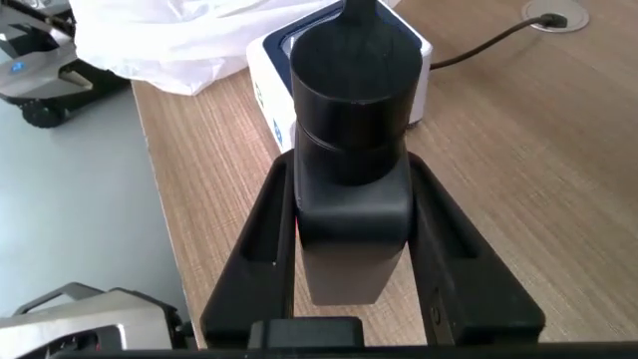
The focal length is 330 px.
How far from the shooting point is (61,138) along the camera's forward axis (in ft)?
4.492

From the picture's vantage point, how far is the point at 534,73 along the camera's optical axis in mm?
253

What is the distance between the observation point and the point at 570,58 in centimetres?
25.5

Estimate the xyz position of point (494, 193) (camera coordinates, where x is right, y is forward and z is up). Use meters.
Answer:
(0.112, 0.205, -0.010)

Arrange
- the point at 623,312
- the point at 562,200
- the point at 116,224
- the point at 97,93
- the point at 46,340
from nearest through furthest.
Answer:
the point at 623,312 → the point at 562,200 → the point at 46,340 → the point at 116,224 → the point at 97,93

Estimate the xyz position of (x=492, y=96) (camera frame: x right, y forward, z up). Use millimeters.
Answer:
(135, 250, 63)

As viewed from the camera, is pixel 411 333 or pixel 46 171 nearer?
pixel 411 333

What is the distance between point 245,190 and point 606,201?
223mm

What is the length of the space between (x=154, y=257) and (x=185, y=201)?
2.956 ft

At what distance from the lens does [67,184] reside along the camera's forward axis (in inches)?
48.28

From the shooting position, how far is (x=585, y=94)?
0.766ft

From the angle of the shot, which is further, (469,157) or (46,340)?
(46,340)

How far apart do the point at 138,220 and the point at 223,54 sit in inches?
38.90

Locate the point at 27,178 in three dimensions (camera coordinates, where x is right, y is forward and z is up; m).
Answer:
(-1.154, 1.279, -0.002)

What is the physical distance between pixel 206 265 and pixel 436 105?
0.669ft

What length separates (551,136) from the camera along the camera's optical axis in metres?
0.221

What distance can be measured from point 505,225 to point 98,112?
1.639 metres

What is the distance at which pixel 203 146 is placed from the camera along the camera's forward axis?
25.2 centimetres

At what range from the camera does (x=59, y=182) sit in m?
1.239

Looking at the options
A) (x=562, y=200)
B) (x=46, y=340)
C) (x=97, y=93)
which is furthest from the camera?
(x=97, y=93)

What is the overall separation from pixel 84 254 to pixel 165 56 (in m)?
1.057

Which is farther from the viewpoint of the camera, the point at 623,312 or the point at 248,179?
the point at 248,179

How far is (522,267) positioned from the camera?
0.179m
